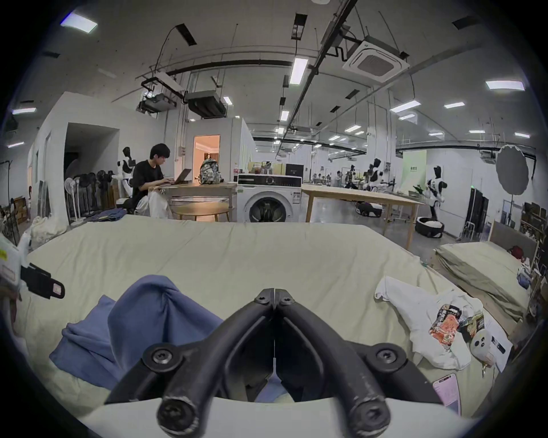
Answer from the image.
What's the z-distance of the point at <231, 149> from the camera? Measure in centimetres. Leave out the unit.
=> 584
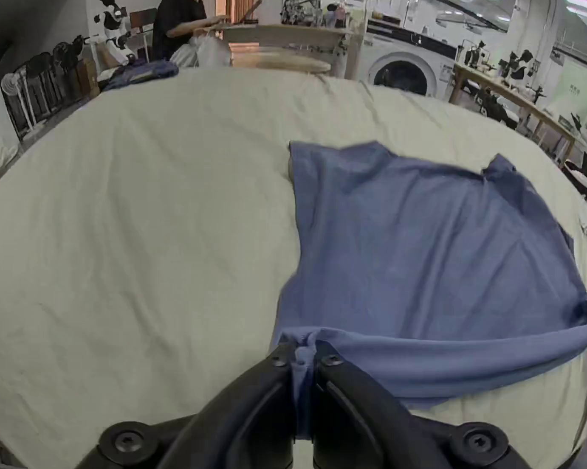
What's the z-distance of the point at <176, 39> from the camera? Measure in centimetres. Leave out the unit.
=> 107
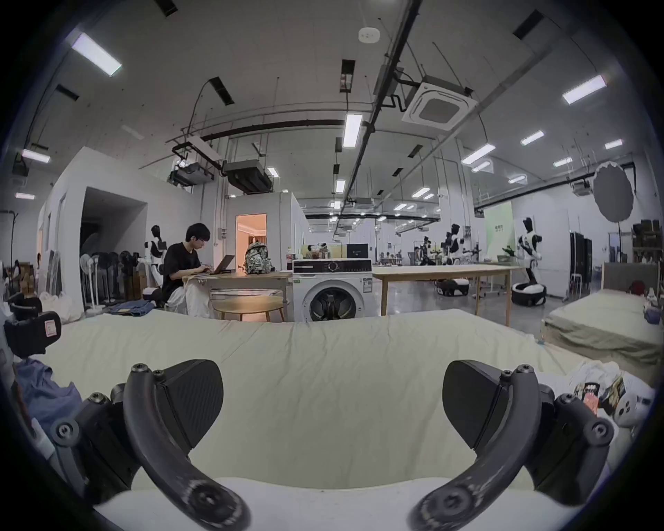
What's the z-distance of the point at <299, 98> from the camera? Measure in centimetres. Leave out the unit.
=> 388
